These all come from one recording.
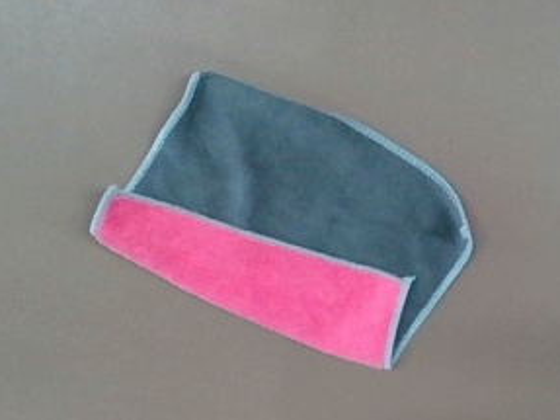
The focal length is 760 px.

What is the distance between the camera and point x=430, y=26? 21.5 inches
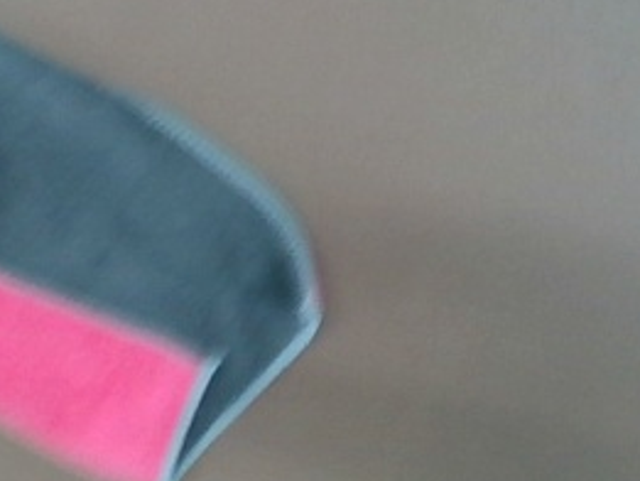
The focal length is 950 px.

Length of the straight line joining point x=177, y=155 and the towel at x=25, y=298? 3.9 inches
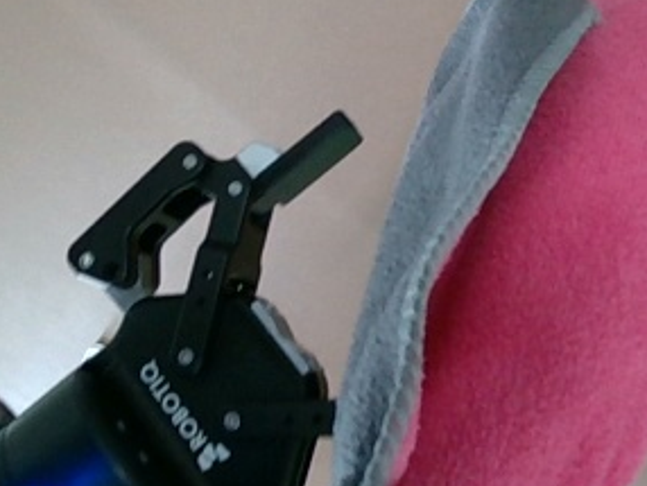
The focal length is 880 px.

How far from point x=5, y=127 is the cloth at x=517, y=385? 27.8 inches
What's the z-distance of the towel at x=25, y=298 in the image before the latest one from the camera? 17.1 inches
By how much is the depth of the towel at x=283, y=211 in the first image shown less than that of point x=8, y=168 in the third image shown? 10.3 inches
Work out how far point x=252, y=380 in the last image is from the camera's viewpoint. 12.2 inches
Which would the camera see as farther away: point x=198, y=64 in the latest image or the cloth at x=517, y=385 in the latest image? point x=198, y=64 in the latest image
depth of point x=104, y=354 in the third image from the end 23.6 inches
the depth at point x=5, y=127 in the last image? 31.3 inches
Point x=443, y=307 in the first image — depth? 22.5 inches
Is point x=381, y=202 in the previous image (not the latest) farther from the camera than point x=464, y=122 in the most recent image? yep
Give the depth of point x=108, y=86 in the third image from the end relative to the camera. 22.5 inches
